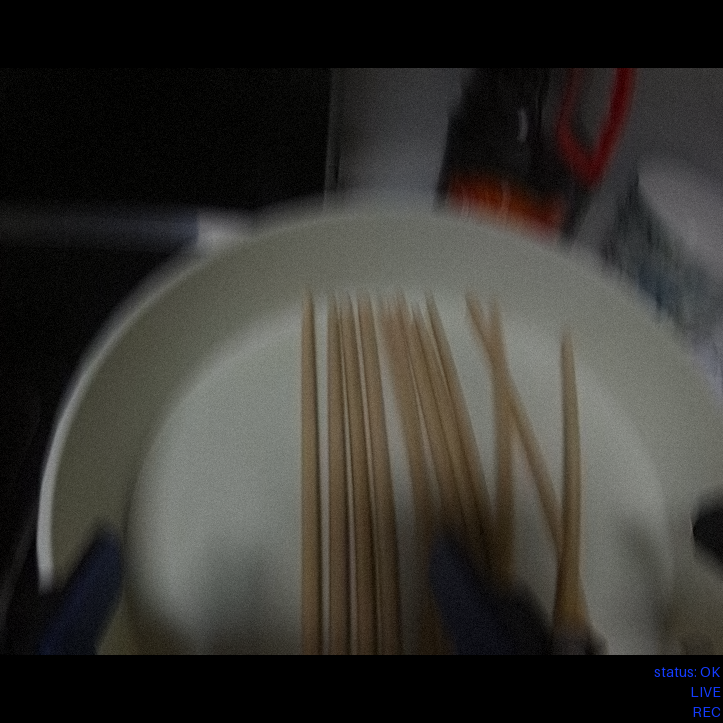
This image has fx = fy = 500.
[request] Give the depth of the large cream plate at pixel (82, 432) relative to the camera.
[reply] 154 mm
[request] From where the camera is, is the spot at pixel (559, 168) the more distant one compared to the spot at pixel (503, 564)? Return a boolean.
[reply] true
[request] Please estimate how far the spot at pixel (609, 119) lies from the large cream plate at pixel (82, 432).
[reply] 296 mm
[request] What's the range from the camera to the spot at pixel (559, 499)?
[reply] 221 mm
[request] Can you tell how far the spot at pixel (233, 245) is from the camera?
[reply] 213 mm
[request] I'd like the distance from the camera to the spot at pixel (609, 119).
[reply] 230 mm
